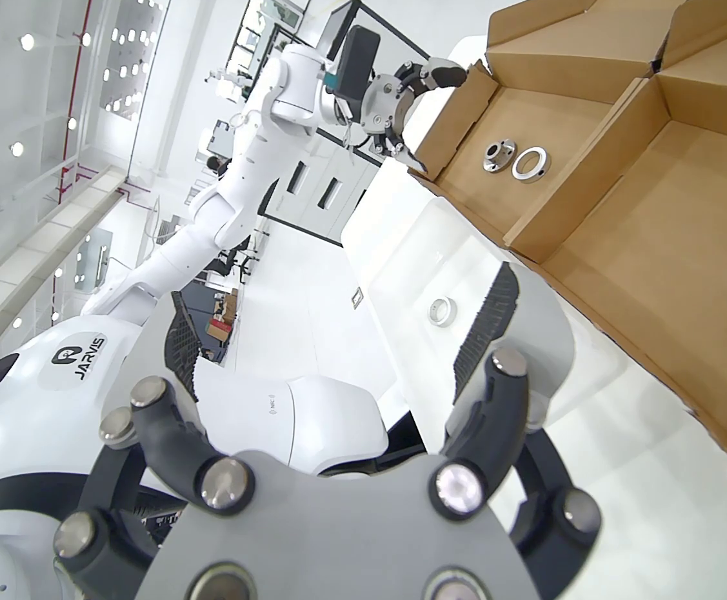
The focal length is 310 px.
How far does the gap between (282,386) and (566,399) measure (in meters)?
0.45

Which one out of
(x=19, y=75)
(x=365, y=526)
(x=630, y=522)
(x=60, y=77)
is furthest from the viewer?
(x=60, y=77)

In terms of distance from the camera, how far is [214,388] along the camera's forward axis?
1.630 feet

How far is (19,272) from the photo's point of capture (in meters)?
3.81

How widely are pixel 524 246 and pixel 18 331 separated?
656.5 centimetres

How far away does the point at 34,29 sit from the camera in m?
3.00

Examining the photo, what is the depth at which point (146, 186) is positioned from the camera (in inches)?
215.01

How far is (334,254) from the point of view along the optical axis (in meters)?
2.82

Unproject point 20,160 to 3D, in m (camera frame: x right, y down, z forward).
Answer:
(-4.907, -1.962, 3.712)

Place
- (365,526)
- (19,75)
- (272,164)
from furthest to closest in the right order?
(19,75)
(272,164)
(365,526)

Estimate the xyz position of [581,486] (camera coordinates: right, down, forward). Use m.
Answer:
(0.208, 0.179, 0.305)

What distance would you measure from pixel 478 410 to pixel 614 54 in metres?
0.46

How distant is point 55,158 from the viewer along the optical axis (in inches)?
172.55

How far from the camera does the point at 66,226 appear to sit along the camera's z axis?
4449 millimetres

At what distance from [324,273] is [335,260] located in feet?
0.71

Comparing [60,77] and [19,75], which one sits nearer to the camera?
[19,75]

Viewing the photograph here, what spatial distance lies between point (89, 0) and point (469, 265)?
6.82 metres

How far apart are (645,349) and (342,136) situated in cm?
96.9

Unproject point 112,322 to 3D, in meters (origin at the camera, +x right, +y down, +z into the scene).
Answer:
(-0.391, 0.037, 0.450)

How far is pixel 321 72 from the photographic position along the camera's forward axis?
1.338ft

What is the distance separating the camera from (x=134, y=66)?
14.903 feet

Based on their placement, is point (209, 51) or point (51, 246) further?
point (209, 51)
